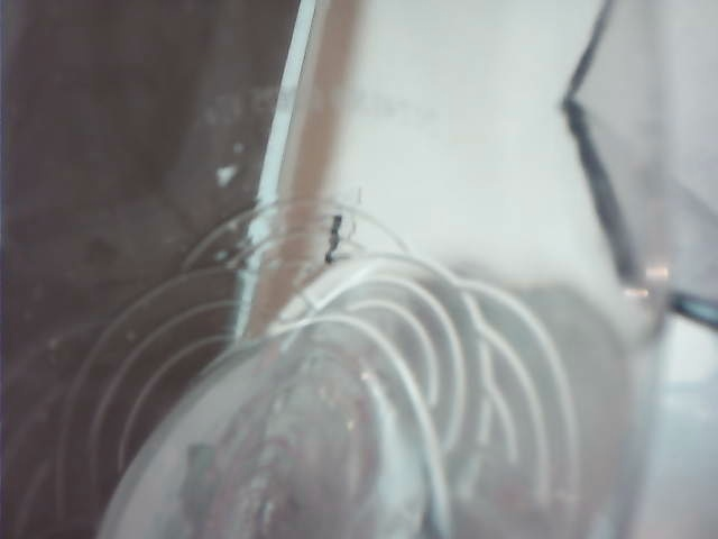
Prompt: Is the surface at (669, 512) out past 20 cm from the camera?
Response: no

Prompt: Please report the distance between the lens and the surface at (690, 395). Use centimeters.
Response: 14.4 cm

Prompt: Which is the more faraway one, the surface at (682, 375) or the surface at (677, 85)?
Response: the surface at (677, 85)

